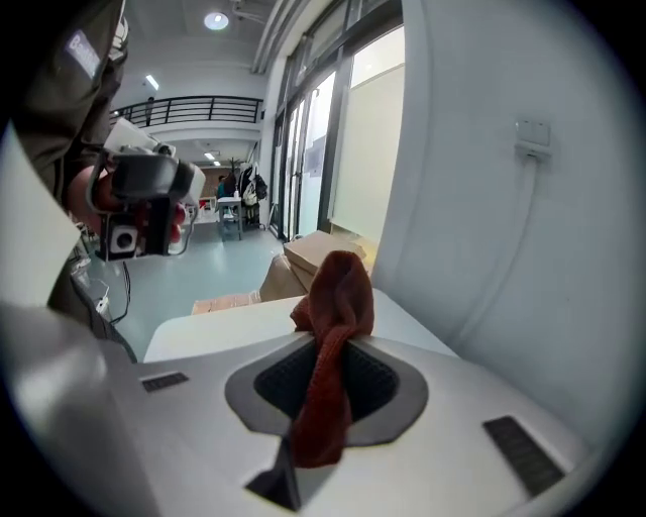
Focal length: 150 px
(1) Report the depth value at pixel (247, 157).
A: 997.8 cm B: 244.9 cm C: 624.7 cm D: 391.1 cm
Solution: D
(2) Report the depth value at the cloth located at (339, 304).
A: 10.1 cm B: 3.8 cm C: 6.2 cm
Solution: A
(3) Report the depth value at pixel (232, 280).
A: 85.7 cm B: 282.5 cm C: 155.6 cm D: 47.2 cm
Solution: C
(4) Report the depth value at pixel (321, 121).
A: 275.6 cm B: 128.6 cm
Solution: B
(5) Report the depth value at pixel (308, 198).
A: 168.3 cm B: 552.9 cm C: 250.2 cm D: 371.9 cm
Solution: A
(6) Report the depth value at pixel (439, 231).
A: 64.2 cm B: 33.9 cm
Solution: B
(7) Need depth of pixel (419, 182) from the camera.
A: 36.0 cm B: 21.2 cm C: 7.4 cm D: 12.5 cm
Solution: A
